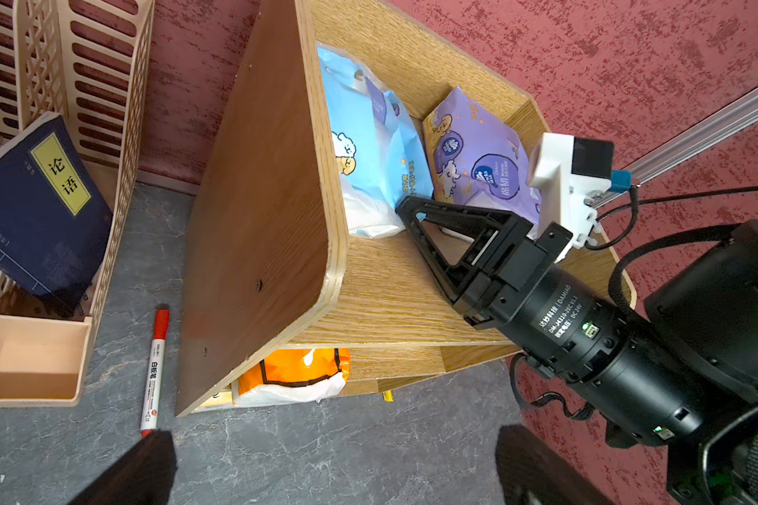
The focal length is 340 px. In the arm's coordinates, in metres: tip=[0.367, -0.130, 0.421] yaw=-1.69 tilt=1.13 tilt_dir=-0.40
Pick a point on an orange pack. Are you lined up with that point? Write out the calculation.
Orange pack: at (297, 367)
Spot straight below the gripper: (154, 479)
Gap right in the picture: about 0.064 m
Gap up in the picture: about 0.071 m
Picture right, in the arm's axes = (cos(yaw), sin(yaw)) = (cos(-1.69), sin(-1.69)) = (-0.119, -0.993)
Picture up, in the arm's axes = (-sin(yaw), cos(yaw)) = (0.993, -0.119)
Move = gap right * picture right + gap up * picture up = 0.064 * (-0.119, -0.993) + 0.071 * (0.993, -0.119) = (0.063, -0.072) m
Target = tip + move = (0.367, -0.130) + (0.063, -0.072) = (0.430, -0.202) m
Distance to move = sqrt(0.063^2 + (-0.072)^2) = 0.096 m
Lined up (within 0.02 m)? 0.096 >= 0.02, so no
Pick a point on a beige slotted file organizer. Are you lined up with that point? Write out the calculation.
Beige slotted file organizer: at (30, 365)
Spot straight below the gripper: (154, 479)
Gap right in the picture: about -0.154 m
Gap up in the picture: about 0.098 m
Picture right, in the arm's axes = (cos(yaw), sin(yaw)) = (cos(-1.69), sin(-1.69)) = (-0.119, -0.993)
Picture up, in the arm's axes = (-sin(yaw), cos(yaw)) = (0.993, -0.119)
Move = gap right * picture right + gap up * picture up = -0.154 * (-0.119, -0.993) + 0.098 * (0.993, -0.119) = (0.116, 0.141) m
Target = tip + move = (0.367, -0.130) + (0.116, 0.141) = (0.483, 0.011) m
Distance to move = sqrt(0.116^2 + 0.141^2) = 0.183 m
Lined up (within 0.02 m)? 0.183 >= 0.02, so no
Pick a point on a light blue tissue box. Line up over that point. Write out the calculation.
Light blue tissue box: at (372, 141)
Spot straight below the gripper: (154, 479)
Gap right in the picture: about 0.054 m
Gap up in the picture: about 0.191 m
Picture right, in the arm's axes = (cos(yaw), sin(yaw)) = (cos(-1.69), sin(-1.69)) = (-0.119, -0.993)
Picture up, in the arm's axes = (-sin(yaw), cos(yaw)) = (0.993, -0.119)
Move = gap right * picture right + gap up * picture up = 0.054 * (-0.119, -0.993) + 0.191 * (0.993, -0.119) = (0.183, -0.076) m
Target = tip + move = (0.367, -0.130) + (0.183, -0.076) = (0.550, -0.206) m
Distance to move = sqrt(0.183^2 + (-0.076)^2) = 0.198 m
Lined up before the move (within 0.02 m)? 0.198 >= 0.02, so no
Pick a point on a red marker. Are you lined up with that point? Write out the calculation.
Red marker: at (156, 365)
Spot straight below the gripper: (154, 479)
Gap right in the picture: about -0.031 m
Gap up in the picture: about 0.114 m
Picture right, in the arm's axes = (cos(yaw), sin(yaw)) = (cos(-1.69), sin(-1.69)) = (-0.119, -0.993)
Picture up, in the arm's axes = (-sin(yaw), cos(yaw)) = (0.993, -0.119)
Move = gap right * picture right + gap up * picture up = -0.031 * (-0.119, -0.993) + 0.114 * (0.993, -0.119) = (0.117, 0.017) m
Target = tip + move = (0.367, -0.130) + (0.117, 0.017) = (0.484, -0.113) m
Distance to move = sqrt(0.117^2 + 0.017^2) = 0.118 m
Lined up (within 0.02 m)? 0.118 >= 0.02, so no
